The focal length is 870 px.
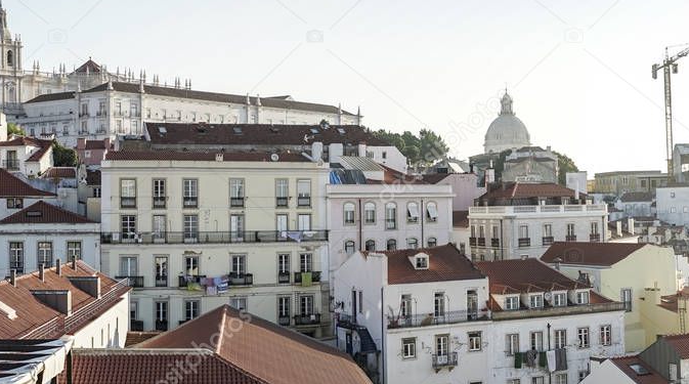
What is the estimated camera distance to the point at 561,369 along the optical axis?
1584 inches

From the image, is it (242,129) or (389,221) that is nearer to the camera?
(389,221)

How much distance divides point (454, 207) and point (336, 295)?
21329 millimetres

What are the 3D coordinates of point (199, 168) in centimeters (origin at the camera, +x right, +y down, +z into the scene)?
(-759, -123, 4619)

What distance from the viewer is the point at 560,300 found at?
40909mm

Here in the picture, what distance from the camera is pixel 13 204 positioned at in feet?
161

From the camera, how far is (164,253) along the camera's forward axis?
4540cm

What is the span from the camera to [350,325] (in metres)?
40.7

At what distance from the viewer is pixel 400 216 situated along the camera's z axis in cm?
4954

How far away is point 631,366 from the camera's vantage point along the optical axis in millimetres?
34869

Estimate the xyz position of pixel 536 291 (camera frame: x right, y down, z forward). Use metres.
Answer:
(9.04, 4.67, 40.57)

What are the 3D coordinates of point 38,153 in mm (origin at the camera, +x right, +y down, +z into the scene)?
(-24037, -3050, 70049)

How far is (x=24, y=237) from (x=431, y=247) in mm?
21246

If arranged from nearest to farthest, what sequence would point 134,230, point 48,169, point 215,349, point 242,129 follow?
point 215,349
point 134,230
point 48,169
point 242,129

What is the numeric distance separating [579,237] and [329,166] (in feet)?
58.8

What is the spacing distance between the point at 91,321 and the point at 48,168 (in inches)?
1730

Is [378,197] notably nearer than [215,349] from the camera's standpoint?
No

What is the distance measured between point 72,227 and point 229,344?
22.7 meters

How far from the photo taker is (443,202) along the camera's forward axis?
167 feet

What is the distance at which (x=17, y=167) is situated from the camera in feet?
223

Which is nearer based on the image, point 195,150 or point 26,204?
point 26,204

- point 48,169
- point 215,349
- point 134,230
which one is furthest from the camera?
point 48,169

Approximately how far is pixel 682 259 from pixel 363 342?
102ft
